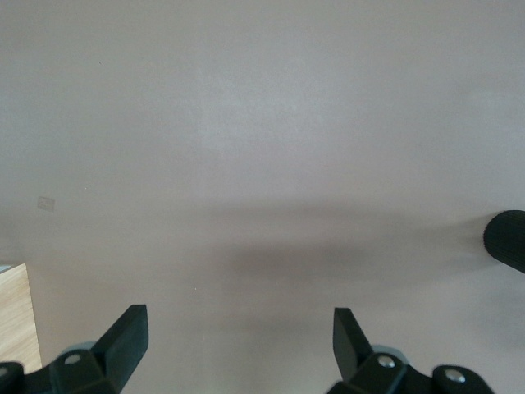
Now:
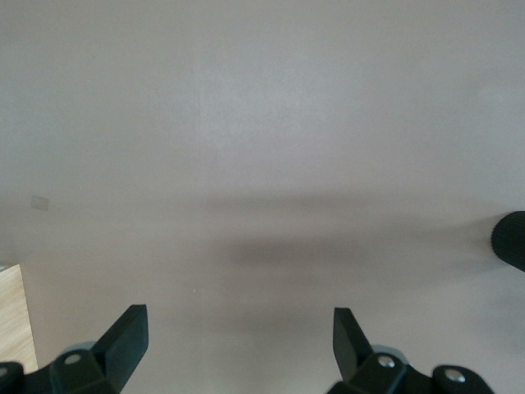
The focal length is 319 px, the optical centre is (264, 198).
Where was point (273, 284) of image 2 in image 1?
[272, 282]
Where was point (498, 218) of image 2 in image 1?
[490, 217]
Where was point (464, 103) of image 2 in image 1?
[455, 107]
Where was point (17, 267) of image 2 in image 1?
[23, 266]
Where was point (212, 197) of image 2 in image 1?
[212, 197]
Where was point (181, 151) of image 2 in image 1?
[183, 153]
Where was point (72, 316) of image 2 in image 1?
[75, 315]
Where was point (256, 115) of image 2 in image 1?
[255, 118]
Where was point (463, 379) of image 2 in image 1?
on the gripper
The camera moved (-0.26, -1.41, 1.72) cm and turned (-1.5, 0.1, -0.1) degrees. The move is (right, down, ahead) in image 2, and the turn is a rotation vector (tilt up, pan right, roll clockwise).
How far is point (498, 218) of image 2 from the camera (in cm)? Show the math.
In image 1: (490, 217)
Lens distortion: small
Corrected for the turn = (490, 217) rotated by (1.5, -0.1, 0.1) degrees = (489, 209)
Disparity in x = 489 - 498 = -9 px, too small to triangulate
Depth by eye ≈ 52.6 cm
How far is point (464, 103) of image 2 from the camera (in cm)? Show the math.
In image 1: (455, 107)
Lens distortion: small
Corrected for the turn = (455, 107) rotated by (1.5, -0.1, 0.1) degrees = (456, 98)
Disparity in x = 456 - 464 = -8 px, too small to triangulate
Depth by eye ≈ 49.6 cm
